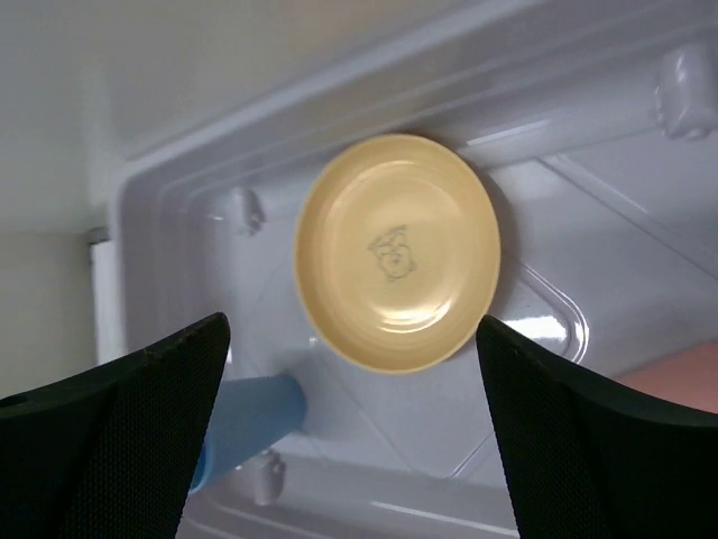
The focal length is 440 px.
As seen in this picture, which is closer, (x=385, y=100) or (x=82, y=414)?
(x=82, y=414)

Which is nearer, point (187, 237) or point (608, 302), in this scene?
point (608, 302)

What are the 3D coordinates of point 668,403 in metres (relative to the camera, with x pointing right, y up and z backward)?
(0.054, -0.025, -0.078)

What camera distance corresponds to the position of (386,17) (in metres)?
0.26

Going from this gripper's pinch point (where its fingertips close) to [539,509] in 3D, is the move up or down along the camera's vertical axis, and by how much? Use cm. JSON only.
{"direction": "down", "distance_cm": 3.3}

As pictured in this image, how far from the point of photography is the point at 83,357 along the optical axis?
0.74 meters

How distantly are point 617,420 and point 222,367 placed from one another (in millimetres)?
114

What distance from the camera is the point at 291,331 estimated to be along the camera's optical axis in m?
0.46

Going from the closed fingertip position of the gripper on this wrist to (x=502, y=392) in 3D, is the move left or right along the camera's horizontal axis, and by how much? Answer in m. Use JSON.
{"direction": "right", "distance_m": 0.042}

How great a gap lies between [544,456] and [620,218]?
10.13 inches

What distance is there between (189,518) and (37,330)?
449 millimetres

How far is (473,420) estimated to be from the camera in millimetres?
352

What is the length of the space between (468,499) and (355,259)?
0.22 meters

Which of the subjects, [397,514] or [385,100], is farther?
[397,514]

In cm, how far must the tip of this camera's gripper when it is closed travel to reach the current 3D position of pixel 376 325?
25.1

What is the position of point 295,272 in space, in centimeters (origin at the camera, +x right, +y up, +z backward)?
(-7.0, -0.6, -42.0)

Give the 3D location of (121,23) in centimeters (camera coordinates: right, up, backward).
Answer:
(-13.7, 13.5, -24.1)

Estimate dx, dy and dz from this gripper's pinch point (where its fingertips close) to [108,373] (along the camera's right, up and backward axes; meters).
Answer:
(-0.049, -0.004, 0.057)

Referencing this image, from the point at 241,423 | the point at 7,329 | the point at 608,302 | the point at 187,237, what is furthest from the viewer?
the point at 7,329

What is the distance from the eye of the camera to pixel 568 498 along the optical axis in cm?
8.0

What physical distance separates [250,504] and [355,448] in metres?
0.14

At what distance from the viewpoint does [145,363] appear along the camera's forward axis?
0.10m

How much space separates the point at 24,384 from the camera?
0.67 meters

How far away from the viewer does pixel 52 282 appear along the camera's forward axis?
0.72 m

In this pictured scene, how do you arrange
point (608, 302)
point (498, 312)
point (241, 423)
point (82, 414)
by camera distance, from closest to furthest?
point (82, 414), point (608, 302), point (498, 312), point (241, 423)

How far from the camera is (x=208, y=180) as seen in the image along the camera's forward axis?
18.25 inches

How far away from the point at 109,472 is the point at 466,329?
11.10 inches
